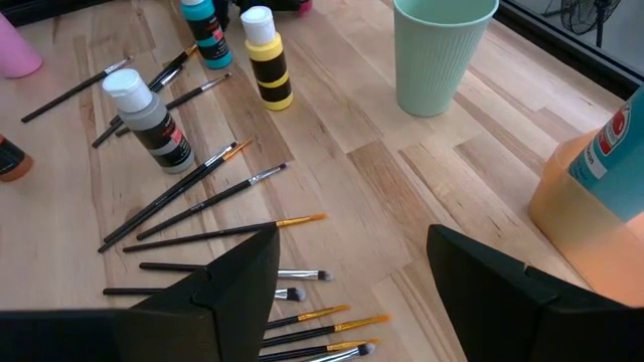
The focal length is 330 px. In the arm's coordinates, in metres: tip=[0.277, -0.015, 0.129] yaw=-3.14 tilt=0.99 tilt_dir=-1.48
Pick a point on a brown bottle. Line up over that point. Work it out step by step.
Brown bottle: at (16, 162)
Where the gripper would land: (370, 328)
Offset right in the image: about -0.337 m
Offset up in the image: about 0.151 m
Image right, in the arm's axes = (cos(yaw), sin(yaw)) = (cos(-3.14), sin(-3.14)) = (-1.000, -0.002)
Image up, in the arm's axes = (-sin(yaw), cos(yaw)) = (0.002, -1.000)
Move = offset right * image right + offset up * image up = -0.337 * (-1.000, -0.002) + 0.151 * (0.002, -1.000) = (0.337, -0.150) m
Goal = tip + move = (0.277, -0.015) + (0.337, -0.150) = (0.614, -0.165) m
Distance to move = sqrt(0.337^2 + (-0.150)^2) = 0.369 m
Lined up before moving (within 0.02 m)? 0.369 >= 0.02, so no
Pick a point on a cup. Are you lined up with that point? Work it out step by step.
Cup: at (439, 25)
Where the gripper would land: (370, 328)
Offset right in the image: about 0.065 m
Offset up in the image: about 0.184 m
Image right, in the arm's axes = (cos(yaw), sin(yaw)) = (cos(-3.14), sin(-3.14)) = (-1.000, -0.002)
Image up, in the arm's axes = (-sin(yaw), cos(yaw)) = (0.002, -1.000)
Move = offset right * image right + offset up * image up = 0.065 * (-1.000, -0.002) + 0.184 * (0.002, -1.000) = (-0.065, -0.184) m
Goal = tip + move = (0.277, -0.015) + (-0.065, -0.184) = (0.212, -0.199) m
Distance to move = sqrt((-0.065)^2 + (-0.184)^2) = 0.195 m
Lined up (within 0.02 m)? 0.195 >= 0.02, so no
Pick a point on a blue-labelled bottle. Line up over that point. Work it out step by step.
Blue-labelled bottle: at (206, 41)
Where the gripper would land: (370, 328)
Offset right in the image: about -0.166 m
Offset up in the image: about 0.298 m
Image right, in the arm's axes = (cos(yaw), sin(yaw)) = (cos(-3.14), sin(-3.14)) = (-1.000, -0.002)
Image up, in the arm's axes = (-sin(yaw), cos(yaw)) = (0.002, -1.000)
Move = offset right * image right + offset up * image up = -0.166 * (-1.000, -0.002) + 0.298 * (0.002, -1.000) = (0.167, -0.298) m
Goal = tip + move = (0.277, -0.015) + (0.167, -0.298) = (0.444, -0.313) m
Distance to move = sqrt(0.167^2 + (-0.298)^2) = 0.342 m
Lined up before moving (within 0.02 m)? 0.342 >= 0.02, so no
